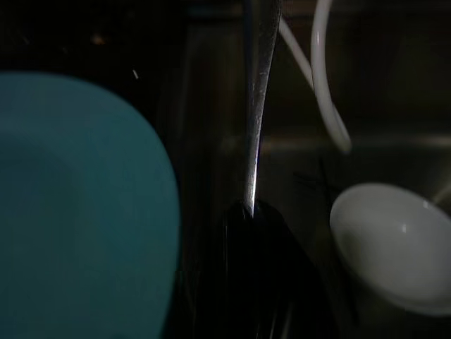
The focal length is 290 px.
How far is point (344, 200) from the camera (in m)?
0.341
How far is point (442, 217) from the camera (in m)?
0.333
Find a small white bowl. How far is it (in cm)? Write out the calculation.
Location: (390, 244)
Endpoints: (390, 185), (390, 303)
Apparent size = 303 - 185 = 118 px
Real size ≈ 13.9 cm
Depth = focal length × real size / apparent size = 290 × 13.9 / 118 = 34.2 cm
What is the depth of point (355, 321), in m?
0.298
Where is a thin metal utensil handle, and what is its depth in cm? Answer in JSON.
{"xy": [260, 92], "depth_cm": 9.6}
